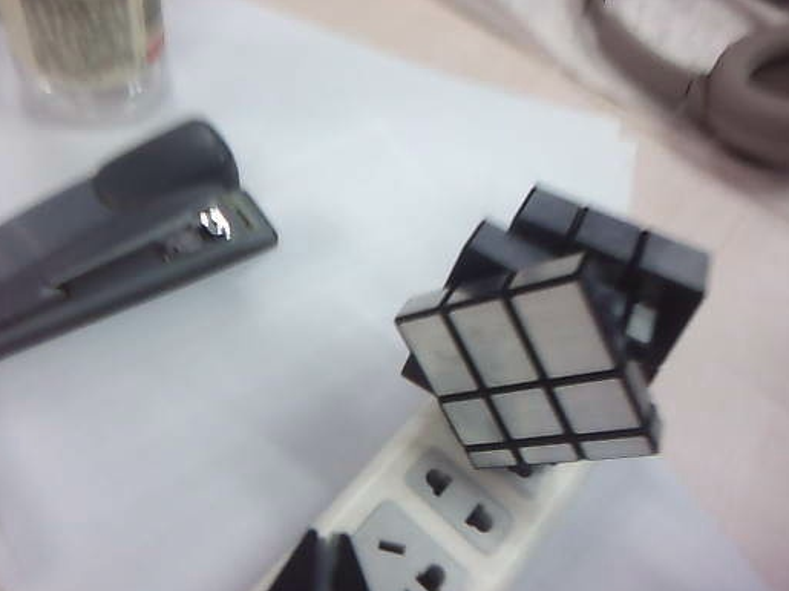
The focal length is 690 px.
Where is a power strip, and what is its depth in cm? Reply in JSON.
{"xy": [445, 532], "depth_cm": 20.8}
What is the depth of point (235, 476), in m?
0.239
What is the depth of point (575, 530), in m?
0.254
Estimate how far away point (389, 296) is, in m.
0.294
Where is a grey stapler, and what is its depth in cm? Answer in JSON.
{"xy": [161, 218], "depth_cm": 24.5}
